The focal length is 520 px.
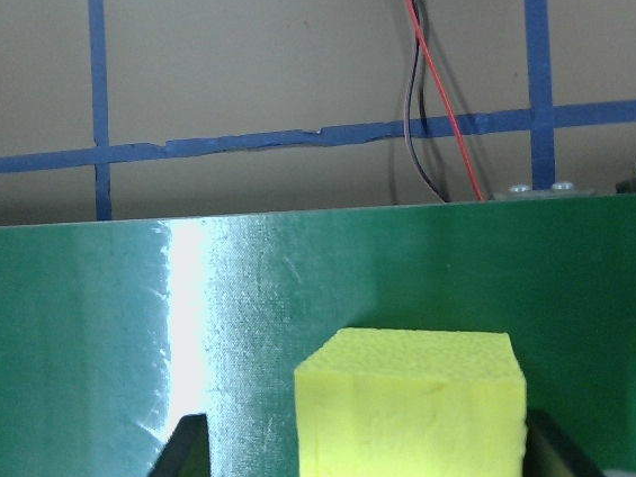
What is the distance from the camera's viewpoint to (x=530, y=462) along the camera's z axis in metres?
0.136

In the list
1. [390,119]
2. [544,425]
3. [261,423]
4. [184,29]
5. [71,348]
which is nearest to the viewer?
[544,425]

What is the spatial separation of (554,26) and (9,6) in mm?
309

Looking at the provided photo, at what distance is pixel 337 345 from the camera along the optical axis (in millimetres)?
170

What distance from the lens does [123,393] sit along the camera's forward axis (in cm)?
22.4

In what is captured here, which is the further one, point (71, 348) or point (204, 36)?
point (204, 36)

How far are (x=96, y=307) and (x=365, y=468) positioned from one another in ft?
0.466

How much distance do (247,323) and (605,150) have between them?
176 millimetres

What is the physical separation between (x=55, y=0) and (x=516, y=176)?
27.9cm

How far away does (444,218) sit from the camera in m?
0.186

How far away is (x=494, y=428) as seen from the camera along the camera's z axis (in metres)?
0.133

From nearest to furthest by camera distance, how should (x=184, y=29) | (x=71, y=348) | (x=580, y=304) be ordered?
(x=580, y=304), (x=71, y=348), (x=184, y=29)

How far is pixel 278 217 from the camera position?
7.97 inches

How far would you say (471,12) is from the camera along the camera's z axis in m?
0.246

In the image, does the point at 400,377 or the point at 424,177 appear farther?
the point at 424,177

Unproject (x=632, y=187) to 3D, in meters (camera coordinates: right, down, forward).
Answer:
(0.136, -0.022, 0.224)

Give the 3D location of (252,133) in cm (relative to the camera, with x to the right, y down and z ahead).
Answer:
(-3.5, -5.6, 27.7)

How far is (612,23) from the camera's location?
0.756ft

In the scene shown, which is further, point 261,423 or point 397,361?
point 261,423

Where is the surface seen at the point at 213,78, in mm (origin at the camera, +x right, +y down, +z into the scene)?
(-57, -87, 282)

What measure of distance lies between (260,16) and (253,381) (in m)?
0.186

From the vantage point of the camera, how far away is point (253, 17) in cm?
27.5

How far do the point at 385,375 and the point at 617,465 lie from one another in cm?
9.8
